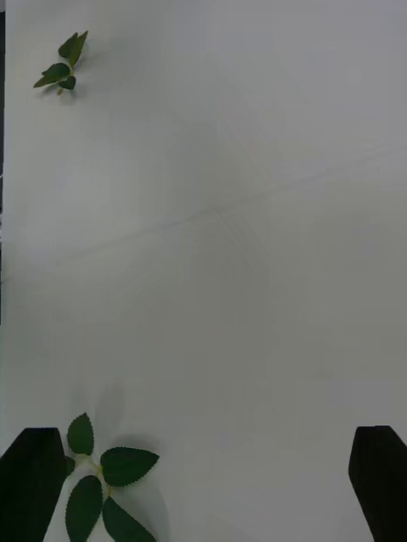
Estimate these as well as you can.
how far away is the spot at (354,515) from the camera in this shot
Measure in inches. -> 10.4 in
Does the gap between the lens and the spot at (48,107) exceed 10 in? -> yes
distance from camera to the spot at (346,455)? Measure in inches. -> 10.9 in
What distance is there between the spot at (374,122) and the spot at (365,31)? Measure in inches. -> 6.0 in
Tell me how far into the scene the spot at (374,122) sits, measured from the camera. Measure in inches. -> 15.2 in
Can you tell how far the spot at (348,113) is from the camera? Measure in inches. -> 15.6 in
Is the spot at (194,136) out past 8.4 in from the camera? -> yes
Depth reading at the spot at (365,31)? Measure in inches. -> 17.2 in
